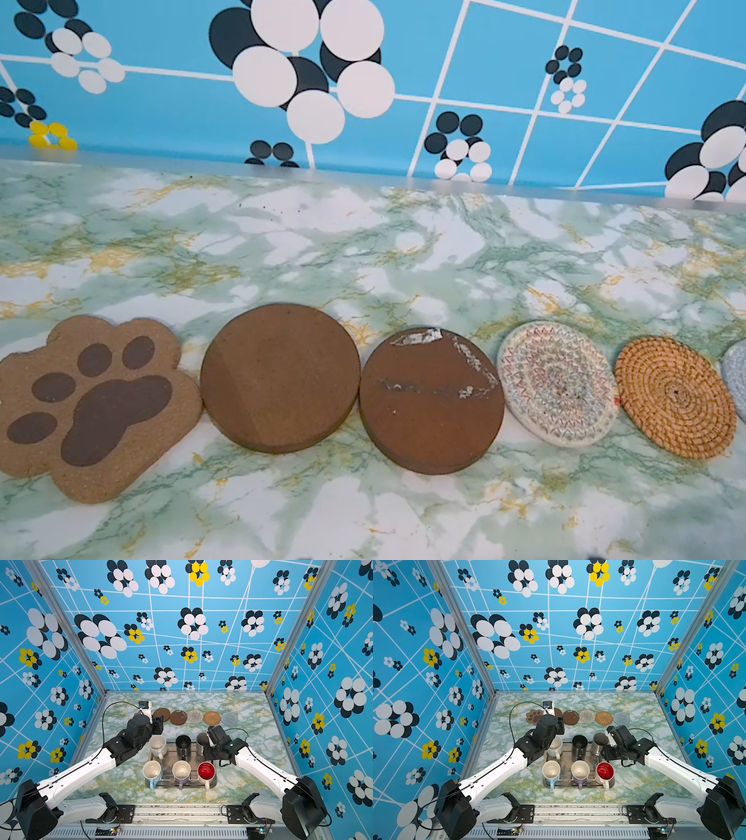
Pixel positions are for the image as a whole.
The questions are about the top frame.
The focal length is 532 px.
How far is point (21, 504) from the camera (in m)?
0.304
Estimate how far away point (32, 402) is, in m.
0.333
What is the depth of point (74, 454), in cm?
31.9
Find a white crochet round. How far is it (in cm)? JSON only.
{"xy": [557, 383], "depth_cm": 43.0}
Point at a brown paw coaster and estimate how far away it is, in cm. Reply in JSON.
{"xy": [89, 406], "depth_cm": 33.9}
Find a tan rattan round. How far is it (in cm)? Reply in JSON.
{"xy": [676, 394], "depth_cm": 45.0}
